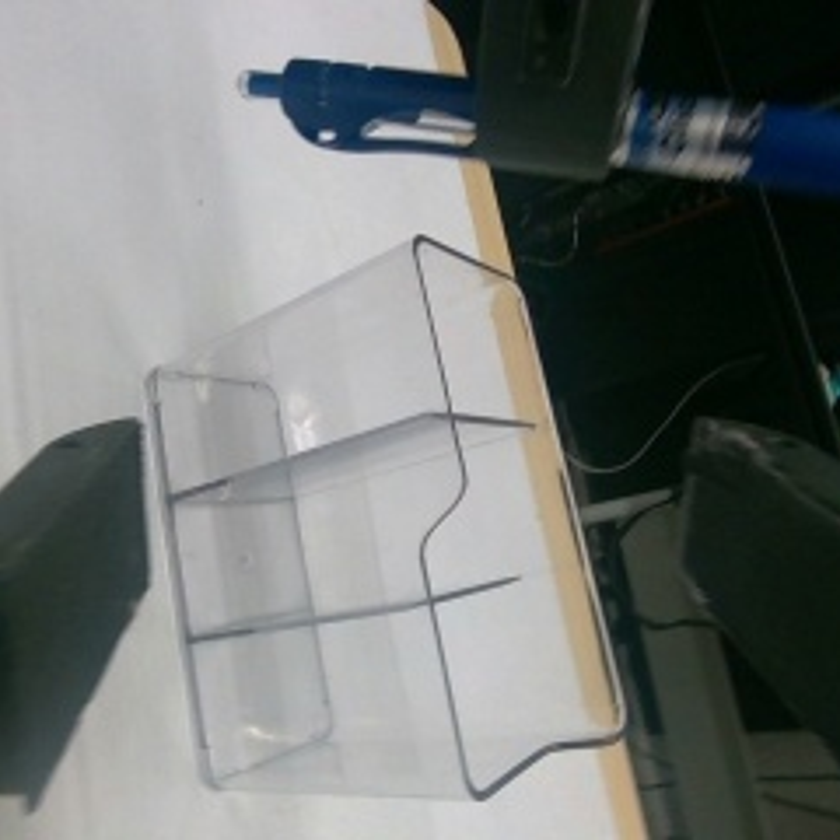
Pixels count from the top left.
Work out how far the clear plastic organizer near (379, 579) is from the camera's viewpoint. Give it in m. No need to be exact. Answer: Around 0.18 meters.
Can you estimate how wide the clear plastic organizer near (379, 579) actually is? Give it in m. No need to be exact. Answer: Around 0.11 meters.
